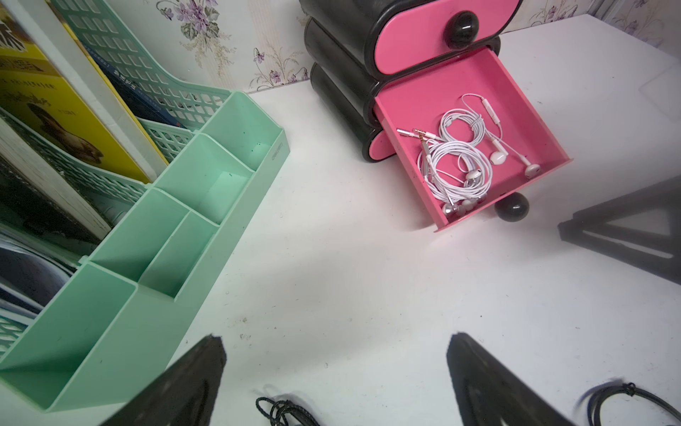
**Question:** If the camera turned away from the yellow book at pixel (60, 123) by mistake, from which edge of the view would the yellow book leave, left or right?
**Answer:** Left

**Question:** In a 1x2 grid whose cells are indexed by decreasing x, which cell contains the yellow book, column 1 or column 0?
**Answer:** Column 1

